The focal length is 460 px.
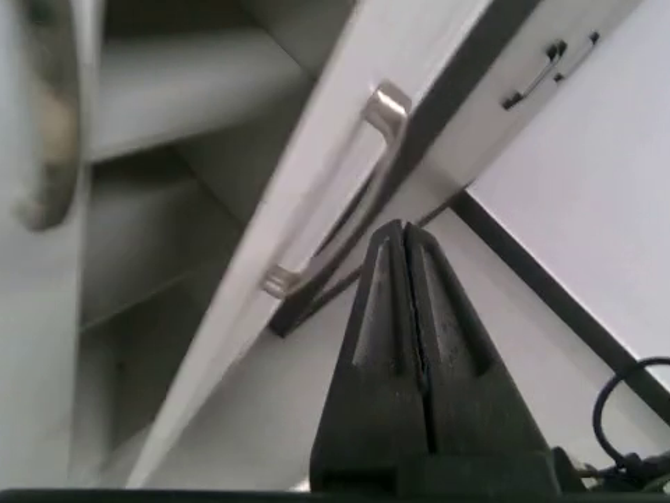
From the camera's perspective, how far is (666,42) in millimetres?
768

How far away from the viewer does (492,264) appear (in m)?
1.114

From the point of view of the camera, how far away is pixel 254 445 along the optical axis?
29.05 inches

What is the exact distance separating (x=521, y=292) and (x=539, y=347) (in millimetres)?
141

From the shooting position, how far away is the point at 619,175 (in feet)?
2.954

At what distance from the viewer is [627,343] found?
103.5cm

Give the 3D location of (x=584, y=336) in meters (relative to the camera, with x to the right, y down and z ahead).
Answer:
(0.616, 0.209, 1.083)

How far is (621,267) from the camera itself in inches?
38.37

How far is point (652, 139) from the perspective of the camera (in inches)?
33.15

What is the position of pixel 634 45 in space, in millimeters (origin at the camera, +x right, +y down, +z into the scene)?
(549, -379, 799)

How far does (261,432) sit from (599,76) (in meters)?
0.906

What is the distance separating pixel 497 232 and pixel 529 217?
0.300 feet

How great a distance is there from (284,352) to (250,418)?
0.126 meters

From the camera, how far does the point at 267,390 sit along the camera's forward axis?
0.790m

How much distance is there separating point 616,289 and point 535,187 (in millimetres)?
301

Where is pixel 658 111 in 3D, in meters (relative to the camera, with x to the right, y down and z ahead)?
(0.610, -0.266, 0.818)

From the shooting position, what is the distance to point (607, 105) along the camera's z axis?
86.1cm
